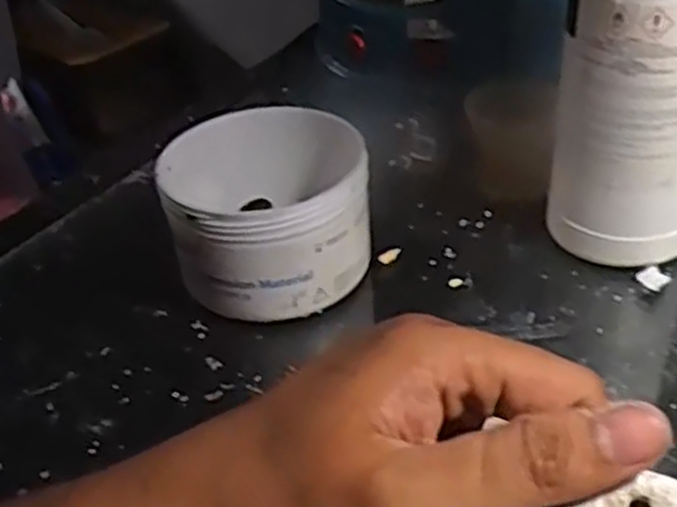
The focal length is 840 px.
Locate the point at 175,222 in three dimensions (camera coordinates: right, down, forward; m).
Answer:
(-0.070, -0.013, 0.361)

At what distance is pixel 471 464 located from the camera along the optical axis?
0.193 metres

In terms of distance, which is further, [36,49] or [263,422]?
[36,49]

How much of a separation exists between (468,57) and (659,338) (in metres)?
0.172

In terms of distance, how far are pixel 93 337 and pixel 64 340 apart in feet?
0.043

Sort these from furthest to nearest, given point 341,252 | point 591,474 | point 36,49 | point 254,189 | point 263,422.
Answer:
point 36,49 > point 254,189 > point 341,252 > point 263,422 > point 591,474

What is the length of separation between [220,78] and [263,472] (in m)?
0.714

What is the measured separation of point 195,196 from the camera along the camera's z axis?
0.386m

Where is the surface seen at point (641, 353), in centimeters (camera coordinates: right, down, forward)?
(12.3, 4.1, 34.1)

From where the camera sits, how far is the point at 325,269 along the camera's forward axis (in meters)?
0.361

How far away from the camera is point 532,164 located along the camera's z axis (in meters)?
0.424

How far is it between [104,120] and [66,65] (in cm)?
6.2

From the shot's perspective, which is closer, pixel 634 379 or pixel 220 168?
pixel 634 379

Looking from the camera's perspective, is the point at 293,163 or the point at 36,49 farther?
the point at 36,49

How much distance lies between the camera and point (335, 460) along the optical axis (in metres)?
0.200

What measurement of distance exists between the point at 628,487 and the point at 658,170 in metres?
0.187

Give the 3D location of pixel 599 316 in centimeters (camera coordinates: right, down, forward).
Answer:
(11.2, 2.7, 36.1)

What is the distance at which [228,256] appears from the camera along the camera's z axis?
34.9cm

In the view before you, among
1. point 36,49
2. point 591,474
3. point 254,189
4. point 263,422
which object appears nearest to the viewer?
point 591,474

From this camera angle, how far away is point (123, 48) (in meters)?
0.836

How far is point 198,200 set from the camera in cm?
38.8

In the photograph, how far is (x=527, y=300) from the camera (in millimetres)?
374
